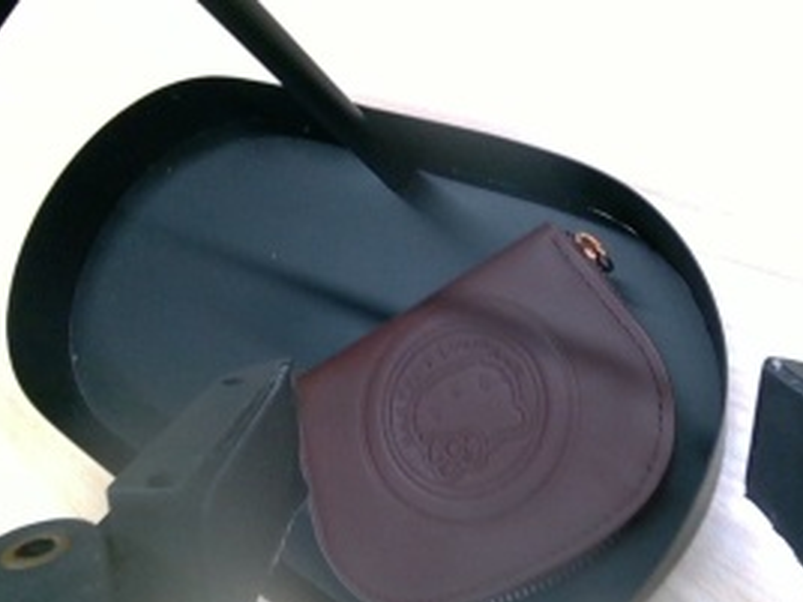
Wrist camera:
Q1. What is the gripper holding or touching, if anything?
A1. Nothing clearly held; one jaw is beside the pouch

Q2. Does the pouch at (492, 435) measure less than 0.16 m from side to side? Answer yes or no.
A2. Yes

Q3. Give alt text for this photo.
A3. A zipped pouch with a round embossed emblem lies in a dark, rounded container with a handle.

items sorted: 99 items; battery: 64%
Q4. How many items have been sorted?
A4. 99 items have been sorted.

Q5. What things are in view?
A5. Zipped pouch, dark oval tray or basket, gripper parts

